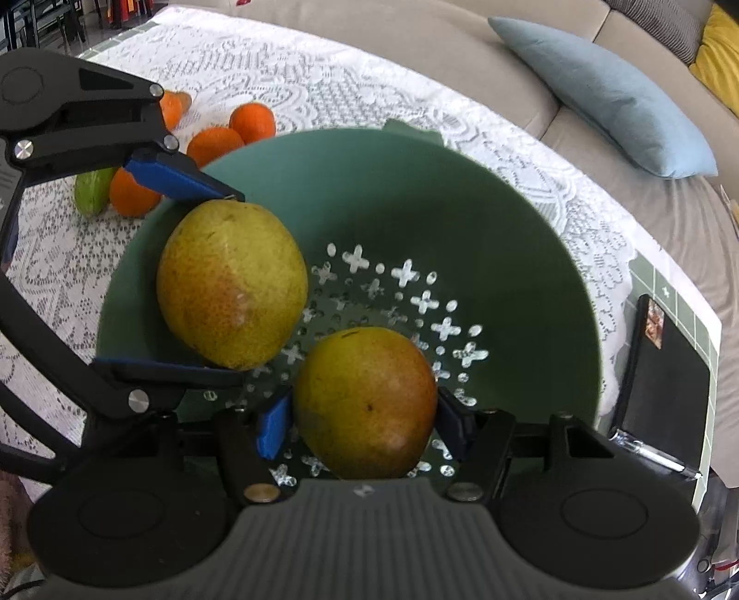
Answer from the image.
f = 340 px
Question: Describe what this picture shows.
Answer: A black gripper holds a yellow-green fruit above a green perforated bowl, with another similar fruit close by between the gripper's parts.

Question: Verify: the green fruit seen at column 92, row 194 has smaller depth from the camera than the green perforated bowl seen at column 508, row 239.
Answer: No

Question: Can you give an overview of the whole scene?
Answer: A gripper is working over a green bowl with cross-shaped and oval holes, where there are two round yellow-green fruits with a reddish blush. The bowl sits on a table with a white lace cloth, with several orange fruits and a green item behind it and a black notebook-like object and a pen to the right. A beige sofa with blue, yellow and dark striped cushions is in the background.

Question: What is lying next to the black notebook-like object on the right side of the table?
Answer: A pen.

